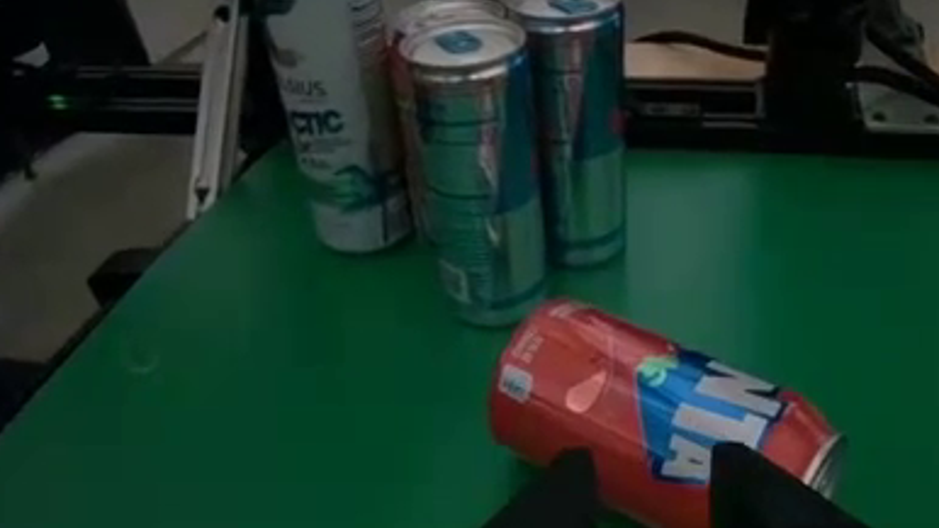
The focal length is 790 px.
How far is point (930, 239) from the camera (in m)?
0.425
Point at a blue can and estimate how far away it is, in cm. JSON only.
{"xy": [568, 8], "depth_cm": 35.2}
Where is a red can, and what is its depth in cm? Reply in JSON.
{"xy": [606, 390], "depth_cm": 27.0}
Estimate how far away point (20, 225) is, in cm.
223.0
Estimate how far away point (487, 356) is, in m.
0.378
